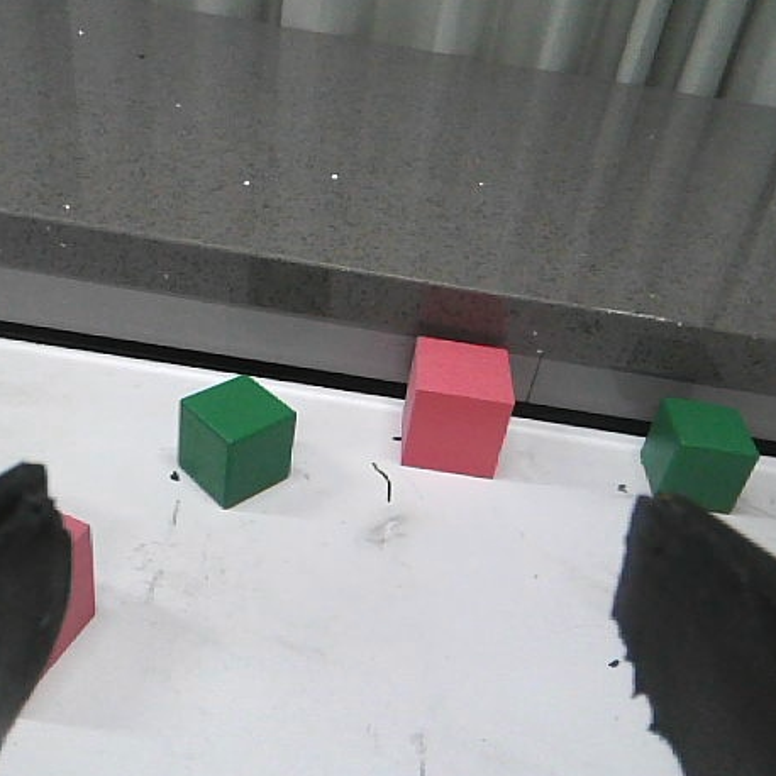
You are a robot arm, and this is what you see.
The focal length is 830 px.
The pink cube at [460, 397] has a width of 2.4 in.
